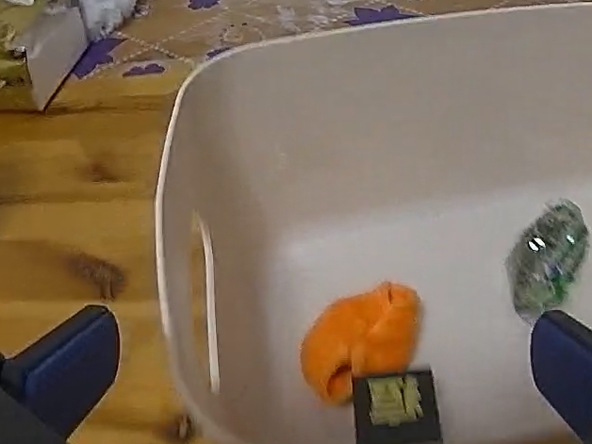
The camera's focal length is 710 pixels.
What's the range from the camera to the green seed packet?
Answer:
roughly 308 mm
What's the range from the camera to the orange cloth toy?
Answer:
roughly 288 mm
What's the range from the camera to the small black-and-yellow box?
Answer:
roughly 251 mm
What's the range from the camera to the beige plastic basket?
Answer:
roughly 313 mm
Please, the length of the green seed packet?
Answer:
roughly 60 mm
